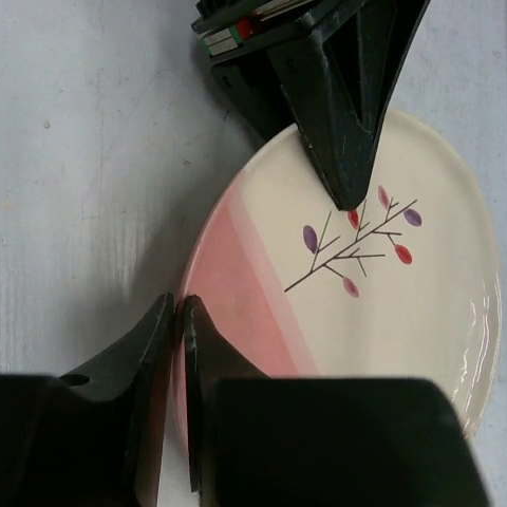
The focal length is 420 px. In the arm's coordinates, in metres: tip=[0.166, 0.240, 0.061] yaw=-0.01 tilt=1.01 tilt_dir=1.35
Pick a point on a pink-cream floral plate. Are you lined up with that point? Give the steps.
Pink-cream floral plate: at (382, 289)
Going straight down, the gripper lands at: (150, 303)
Gap right in the picture ≈ 0.115 m
Gap up in the picture ≈ 0.008 m
Picture right, in the arm's axes = (cos(yaw), sin(yaw)) = (cos(-0.01), sin(-0.01)) = (1.000, -0.010)
Picture up, in the arm's axes = (-sin(yaw), cos(yaw)) = (0.010, 1.000)
Move = gap right * picture right + gap up * picture up = 0.115 * (1.000, -0.010) + 0.008 * (0.010, 1.000) = (0.115, 0.007) m
Goal = tip + move = (0.166, 0.240) + (0.115, 0.007) = (0.281, 0.247) m
Distance to move = sqrt(0.115^2 + 0.007^2) = 0.115 m
Lined up (within 0.02 m)? 0.115 >= 0.02, so no
